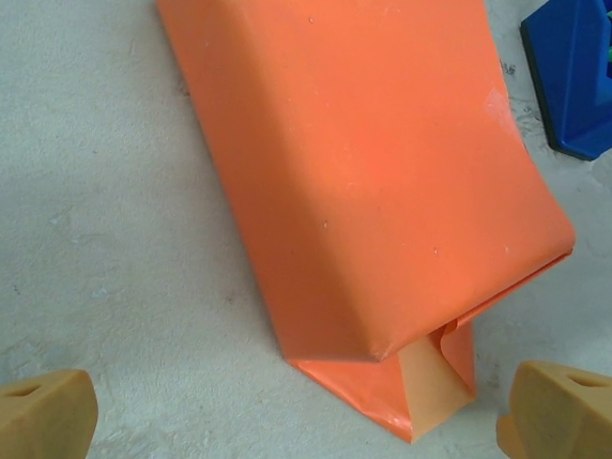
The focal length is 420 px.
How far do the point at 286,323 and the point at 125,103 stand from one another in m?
0.13

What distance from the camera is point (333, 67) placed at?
173 mm

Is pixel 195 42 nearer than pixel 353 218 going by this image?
No

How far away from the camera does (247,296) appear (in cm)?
20.3

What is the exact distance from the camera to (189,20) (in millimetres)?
188

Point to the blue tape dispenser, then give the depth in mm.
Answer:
[588, 64], 367 mm

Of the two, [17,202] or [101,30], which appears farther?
[101,30]

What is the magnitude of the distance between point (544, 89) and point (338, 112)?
1.067 ft

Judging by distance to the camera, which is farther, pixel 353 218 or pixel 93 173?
pixel 93 173

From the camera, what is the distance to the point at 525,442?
0.09 meters

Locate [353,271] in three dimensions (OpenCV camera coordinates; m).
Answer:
(0.017, 0.015, 0.150)

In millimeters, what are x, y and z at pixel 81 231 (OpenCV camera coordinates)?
(-97, 1, 176)

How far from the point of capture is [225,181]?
201 mm

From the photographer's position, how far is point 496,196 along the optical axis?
0.649ft

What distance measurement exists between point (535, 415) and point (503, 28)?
1.430ft

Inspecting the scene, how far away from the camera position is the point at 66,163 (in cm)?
18.2

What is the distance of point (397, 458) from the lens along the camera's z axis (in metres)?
0.21

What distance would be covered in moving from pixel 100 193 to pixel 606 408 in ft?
0.62
